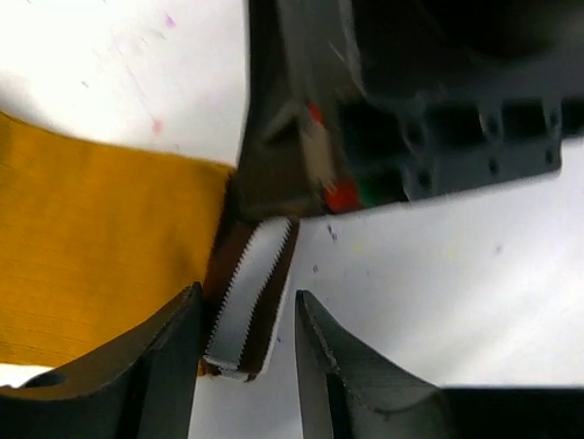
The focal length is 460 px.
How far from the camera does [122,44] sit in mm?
173

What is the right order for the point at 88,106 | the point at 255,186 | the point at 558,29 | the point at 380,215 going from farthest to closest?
the point at 380,215 → the point at 88,106 → the point at 255,186 → the point at 558,29

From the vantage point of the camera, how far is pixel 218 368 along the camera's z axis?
16.2 centimetres

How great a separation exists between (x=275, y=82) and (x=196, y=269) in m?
0.076

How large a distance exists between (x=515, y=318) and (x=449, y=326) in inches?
1.24

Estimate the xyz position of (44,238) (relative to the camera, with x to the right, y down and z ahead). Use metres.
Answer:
(-0.089, 0.007, 0.158)

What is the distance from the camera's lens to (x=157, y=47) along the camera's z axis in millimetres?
176

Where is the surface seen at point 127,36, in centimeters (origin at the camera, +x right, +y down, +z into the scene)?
(-6.3, -7.0, 17.4)

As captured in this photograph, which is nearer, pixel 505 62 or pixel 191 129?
pixel 505 62

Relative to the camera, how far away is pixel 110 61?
172 millimetres

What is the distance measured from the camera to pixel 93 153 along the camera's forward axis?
16.6 cm

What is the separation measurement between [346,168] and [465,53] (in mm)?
30

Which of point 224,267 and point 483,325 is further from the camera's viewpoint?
point 483,325

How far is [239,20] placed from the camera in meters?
0.184

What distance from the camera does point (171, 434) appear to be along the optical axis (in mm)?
99

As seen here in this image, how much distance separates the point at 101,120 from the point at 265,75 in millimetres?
74

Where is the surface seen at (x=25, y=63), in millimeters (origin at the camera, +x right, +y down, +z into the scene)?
(-98, -57, 165)

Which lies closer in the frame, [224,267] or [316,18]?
[316,18]

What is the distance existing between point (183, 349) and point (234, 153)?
3.52 inches

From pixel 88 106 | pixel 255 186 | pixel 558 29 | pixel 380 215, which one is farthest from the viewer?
pixel 380 215

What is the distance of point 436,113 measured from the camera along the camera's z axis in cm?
8.2

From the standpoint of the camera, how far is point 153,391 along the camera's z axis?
0.273 ft

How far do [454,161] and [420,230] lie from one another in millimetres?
112
